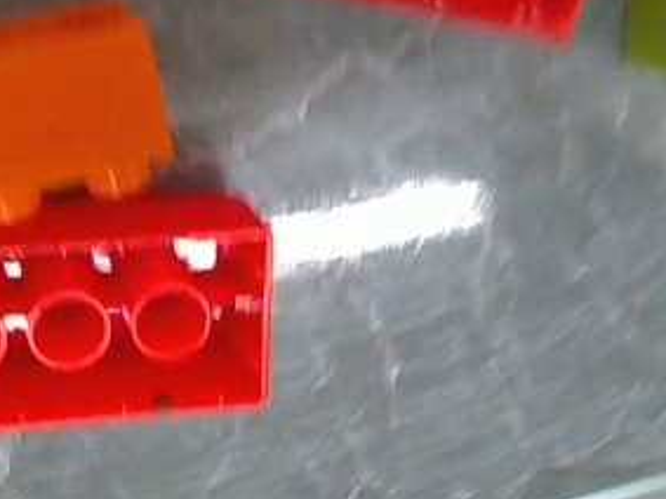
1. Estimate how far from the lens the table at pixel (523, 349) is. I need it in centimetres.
Close to 19.8 centimetres.
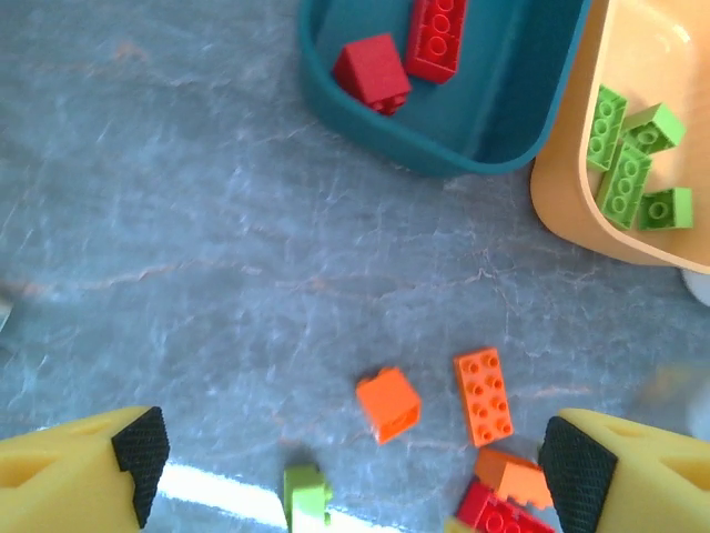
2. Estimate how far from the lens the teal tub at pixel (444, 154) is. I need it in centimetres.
Close to 24.1 centimetres.
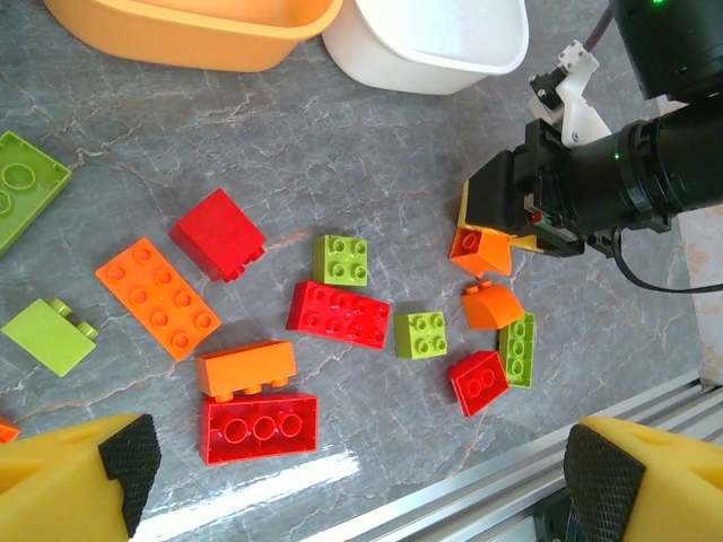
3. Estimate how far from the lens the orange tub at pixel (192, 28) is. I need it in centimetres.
Close to 21.6 centimetres.
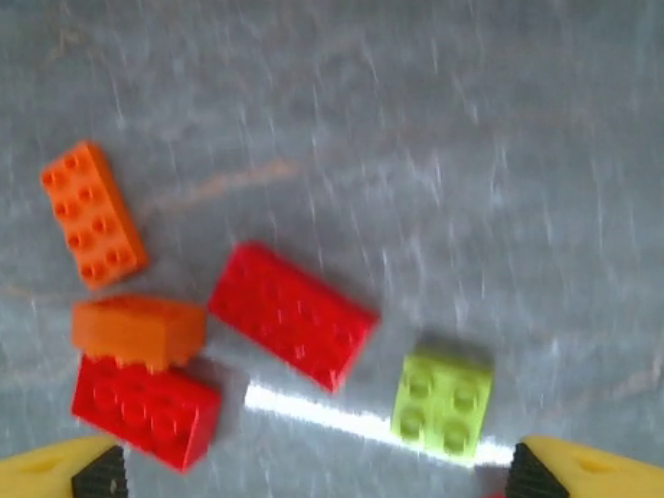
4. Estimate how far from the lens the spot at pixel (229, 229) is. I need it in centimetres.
Close to 24.5 centimetres.
